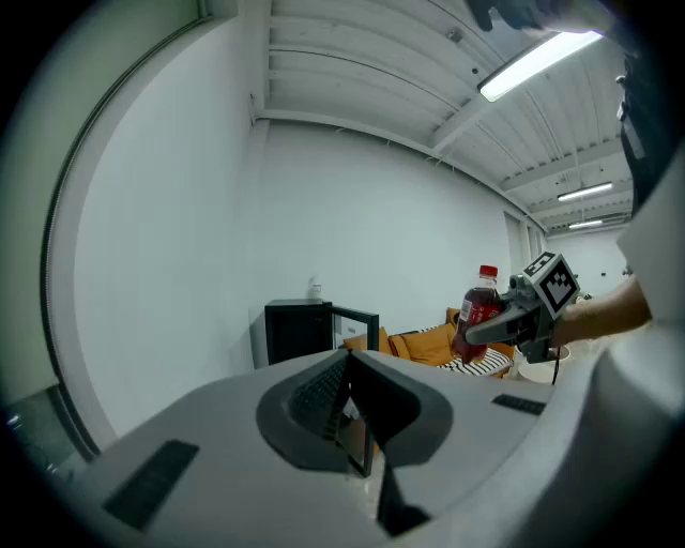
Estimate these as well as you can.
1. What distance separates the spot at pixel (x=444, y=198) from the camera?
1.77 meters.
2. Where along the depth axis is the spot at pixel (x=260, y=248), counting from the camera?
1.16 meters.
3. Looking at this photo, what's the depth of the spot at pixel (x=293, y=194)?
1.26 meters.
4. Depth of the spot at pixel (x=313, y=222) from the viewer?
1.30 meters.
